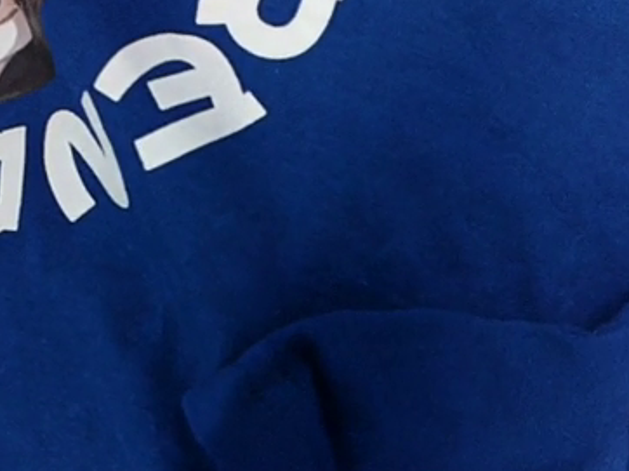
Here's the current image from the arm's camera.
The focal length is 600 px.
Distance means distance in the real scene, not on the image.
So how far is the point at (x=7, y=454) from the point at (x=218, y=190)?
9.2 cm
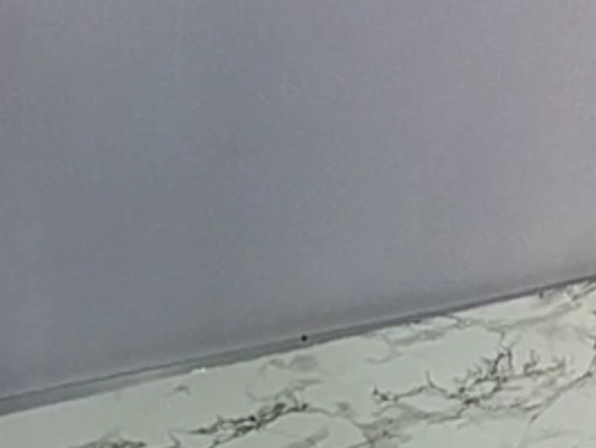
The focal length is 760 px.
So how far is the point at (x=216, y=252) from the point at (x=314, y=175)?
10.2 cm
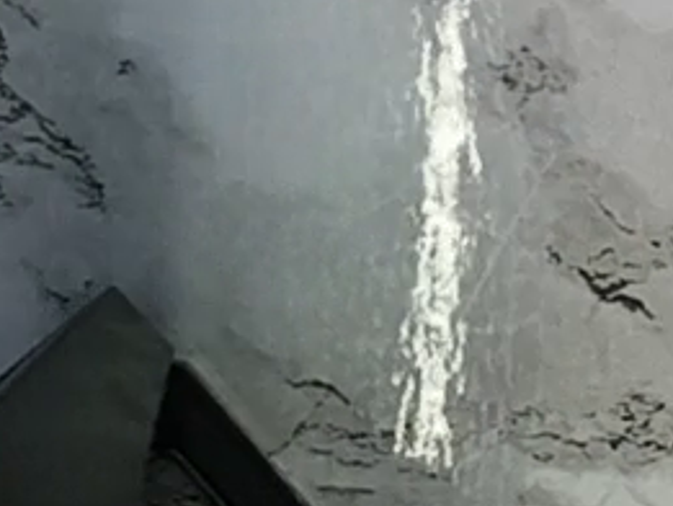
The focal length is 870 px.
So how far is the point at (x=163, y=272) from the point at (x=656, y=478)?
7.0 cm
